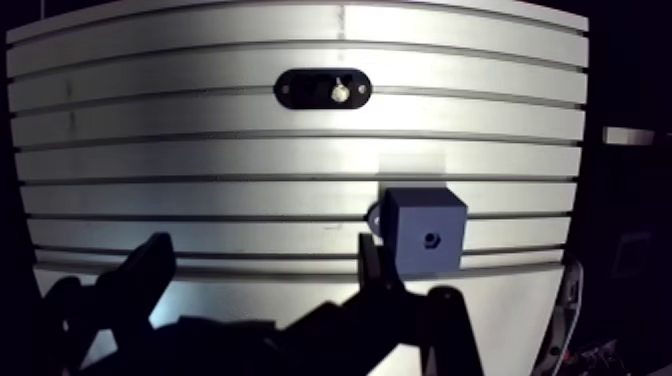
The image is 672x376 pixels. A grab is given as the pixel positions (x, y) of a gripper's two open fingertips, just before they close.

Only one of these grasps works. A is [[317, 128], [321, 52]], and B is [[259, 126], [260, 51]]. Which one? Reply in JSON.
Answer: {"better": "A", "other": "misses"}

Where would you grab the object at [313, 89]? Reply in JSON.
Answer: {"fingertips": [[322, 63], [322, 117]]}

